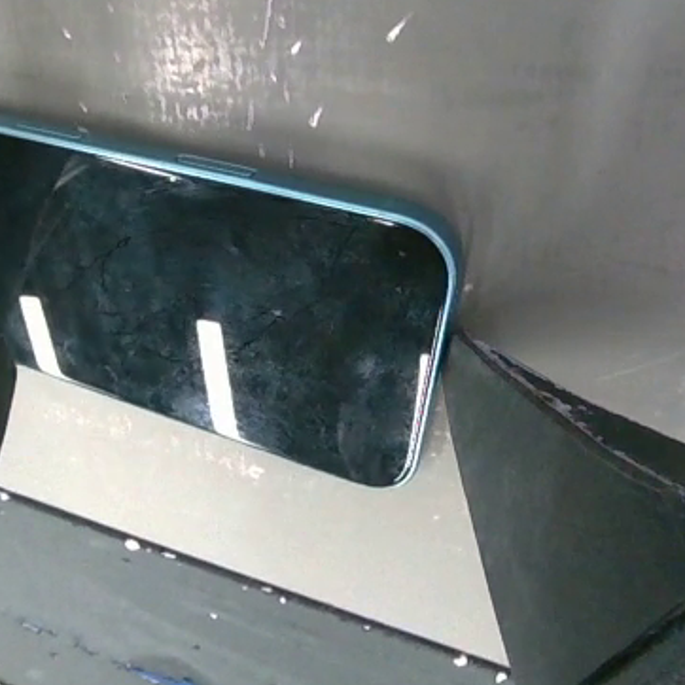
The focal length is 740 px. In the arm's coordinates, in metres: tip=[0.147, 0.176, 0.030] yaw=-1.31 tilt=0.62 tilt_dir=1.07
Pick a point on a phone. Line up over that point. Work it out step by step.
Phone: pixel (248, 305)
Going straight down, the gripper lands at: (257, 318)
Error right in the picture ≈ -0.002 m
Error up in the picture ≈ 0.004 m
Picture right, in the arm's axes = (cos(yaw), sin(yaw)) = (cos(-1.31), sin(-1.31)) = (0.258, -0.966)
Picture up, in the arm's axes = (-sin(yaw), cos(yaw)) = (0.966, 0.258)
Move = error right · picture right + error up · picture up = -0.002 · (0.258, -0.966) + 0.004 · (0.966, 0.258) = (0.003, 0.003) m
Goal = tip + move = (0.147, 0.176) + (0.003, 0.003) = (0.150, 0.179) m
Distance to move = √(0.003² + 0.003²) = 0.004 m
Already lined up (within 0.02 m)? 0.004 < 0.02, so yes
